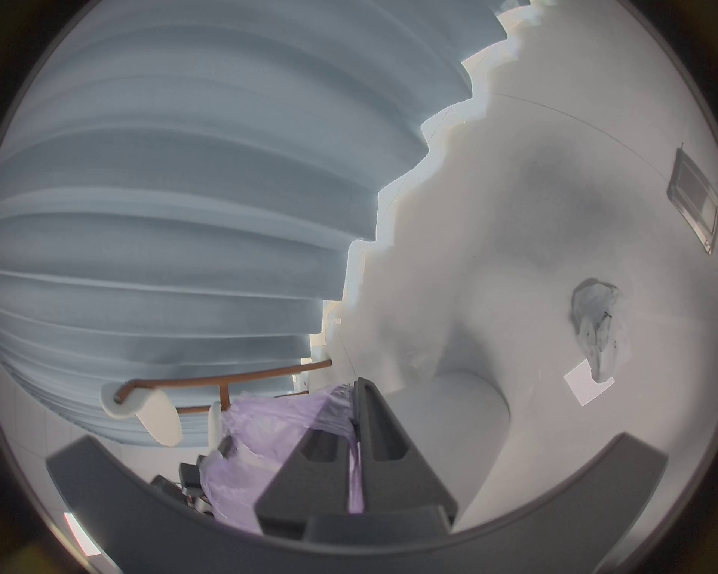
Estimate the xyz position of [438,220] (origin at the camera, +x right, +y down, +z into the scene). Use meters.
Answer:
(0.162, -0.134, 0.359)

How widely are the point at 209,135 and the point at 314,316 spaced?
0.589m

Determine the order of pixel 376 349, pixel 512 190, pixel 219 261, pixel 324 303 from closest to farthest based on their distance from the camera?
pixel 512 190
pixel 219 261
pixel 376 349
pixel 324 303

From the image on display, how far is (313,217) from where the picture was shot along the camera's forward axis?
0.374 m

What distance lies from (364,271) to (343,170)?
0.887ft

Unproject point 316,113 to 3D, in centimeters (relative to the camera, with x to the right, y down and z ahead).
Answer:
(-6.9, -29.1, 25.2)

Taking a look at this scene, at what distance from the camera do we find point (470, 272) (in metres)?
0.312

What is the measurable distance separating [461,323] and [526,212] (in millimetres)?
216

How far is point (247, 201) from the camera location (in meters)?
0.289

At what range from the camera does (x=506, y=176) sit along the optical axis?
0.790 ft

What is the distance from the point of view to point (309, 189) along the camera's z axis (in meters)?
0.353

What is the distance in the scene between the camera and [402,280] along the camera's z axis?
17.06 inches

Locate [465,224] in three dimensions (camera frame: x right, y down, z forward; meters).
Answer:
(0.196, -0.115, 0.315)

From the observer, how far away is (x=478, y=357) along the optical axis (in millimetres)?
288

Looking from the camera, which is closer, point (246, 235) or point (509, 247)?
point (509, 247)

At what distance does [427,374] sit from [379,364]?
146 mm

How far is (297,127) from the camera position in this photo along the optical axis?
27.2 centimetres

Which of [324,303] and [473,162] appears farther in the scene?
[324,303]

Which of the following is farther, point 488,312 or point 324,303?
point 324,303

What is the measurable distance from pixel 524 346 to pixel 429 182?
0.355 m

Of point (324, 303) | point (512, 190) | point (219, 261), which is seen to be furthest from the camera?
point (324, 303)

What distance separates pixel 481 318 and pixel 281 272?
1.469 feet

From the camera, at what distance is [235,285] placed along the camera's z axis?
0.406m
